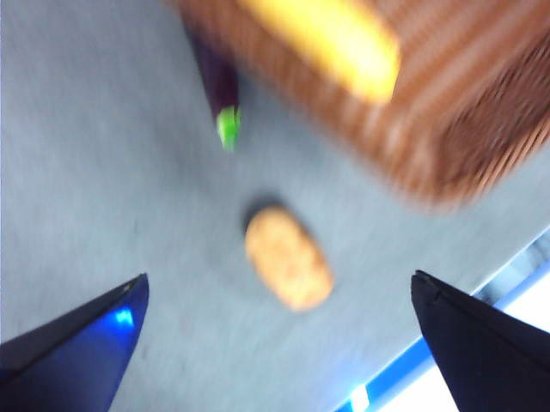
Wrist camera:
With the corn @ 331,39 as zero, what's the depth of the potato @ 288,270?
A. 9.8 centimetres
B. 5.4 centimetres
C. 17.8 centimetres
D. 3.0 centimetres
A

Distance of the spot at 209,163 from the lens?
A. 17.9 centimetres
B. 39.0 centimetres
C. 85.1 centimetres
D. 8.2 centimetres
B

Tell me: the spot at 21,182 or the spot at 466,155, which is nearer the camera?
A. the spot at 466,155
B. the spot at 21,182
A

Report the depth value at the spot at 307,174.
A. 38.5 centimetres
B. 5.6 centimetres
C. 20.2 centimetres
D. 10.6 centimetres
A

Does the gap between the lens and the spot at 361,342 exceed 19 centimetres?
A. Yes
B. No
A

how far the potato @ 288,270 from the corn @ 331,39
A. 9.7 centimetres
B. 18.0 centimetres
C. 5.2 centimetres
B

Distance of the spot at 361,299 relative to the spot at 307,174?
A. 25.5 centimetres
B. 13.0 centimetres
B

